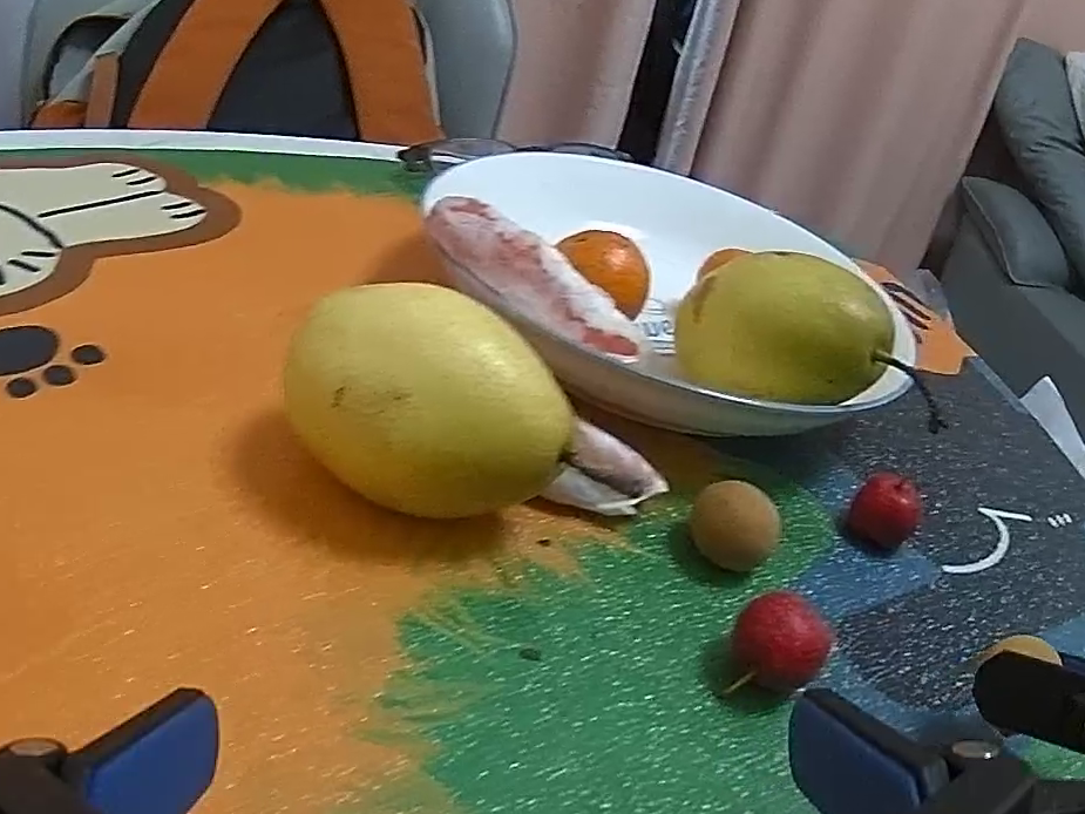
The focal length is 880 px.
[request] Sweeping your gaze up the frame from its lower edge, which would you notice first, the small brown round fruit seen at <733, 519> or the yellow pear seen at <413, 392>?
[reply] The small brown round fruit
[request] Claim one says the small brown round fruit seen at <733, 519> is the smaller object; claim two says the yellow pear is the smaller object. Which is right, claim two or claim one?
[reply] Claim one
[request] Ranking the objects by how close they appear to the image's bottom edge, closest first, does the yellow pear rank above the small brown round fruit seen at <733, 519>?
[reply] No
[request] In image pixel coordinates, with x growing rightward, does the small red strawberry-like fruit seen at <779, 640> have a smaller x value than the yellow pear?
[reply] No
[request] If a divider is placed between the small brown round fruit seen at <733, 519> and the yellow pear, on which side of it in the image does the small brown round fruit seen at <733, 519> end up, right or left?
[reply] Right
